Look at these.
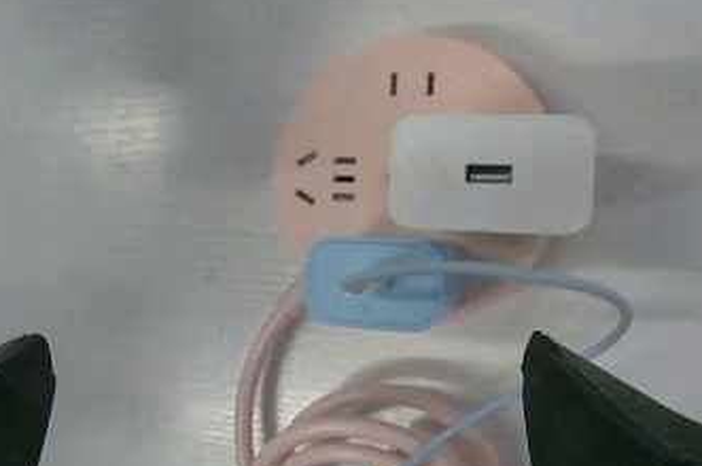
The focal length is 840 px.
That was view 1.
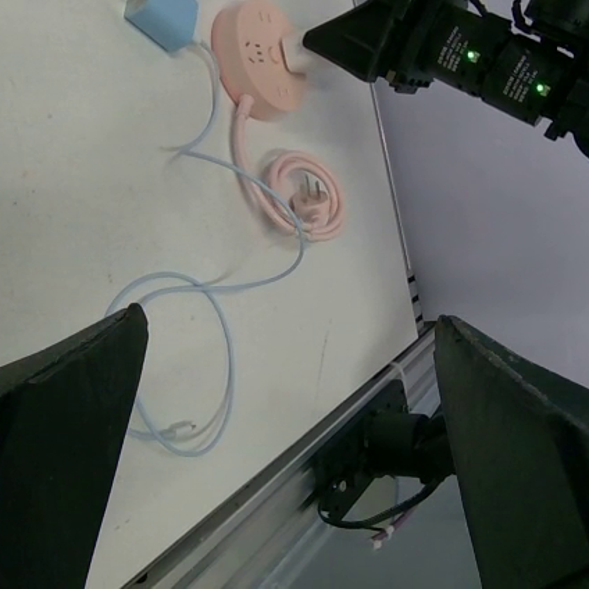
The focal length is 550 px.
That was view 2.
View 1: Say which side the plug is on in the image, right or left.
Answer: right
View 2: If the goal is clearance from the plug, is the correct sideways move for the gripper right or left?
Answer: right
